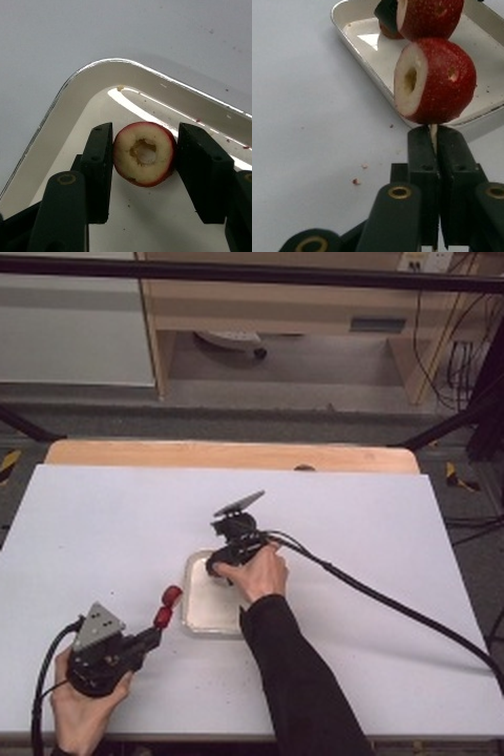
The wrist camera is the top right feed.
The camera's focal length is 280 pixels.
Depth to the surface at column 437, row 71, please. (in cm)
8.5 cm
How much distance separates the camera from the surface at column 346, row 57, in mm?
217 mm
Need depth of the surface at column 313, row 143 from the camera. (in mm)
165 mm
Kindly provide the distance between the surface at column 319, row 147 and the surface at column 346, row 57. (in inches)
3.4 in
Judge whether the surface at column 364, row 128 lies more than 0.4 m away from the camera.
no
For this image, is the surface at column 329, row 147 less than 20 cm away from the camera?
yes
